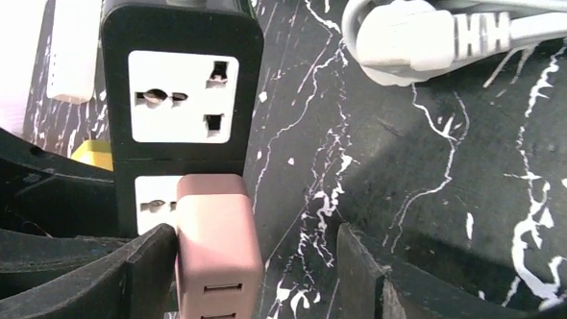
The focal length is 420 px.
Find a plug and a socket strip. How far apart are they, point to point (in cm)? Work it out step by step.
Plug: at (217, 251), depth ≈ 13.5 cm
Socket strip: at (180, 35), depth ≈ 12.2 cm
Gap across the image ≈ 6.6 cm
Depth gap = 13.5 - 12.2 = 1.3 cm
Straight-line distance = √(gap across the image² + depth gap²) = √(6.6² + 1.3²) = 6.7 cm
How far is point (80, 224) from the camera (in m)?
0.204
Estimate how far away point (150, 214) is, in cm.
16.6
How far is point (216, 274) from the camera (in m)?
0.133
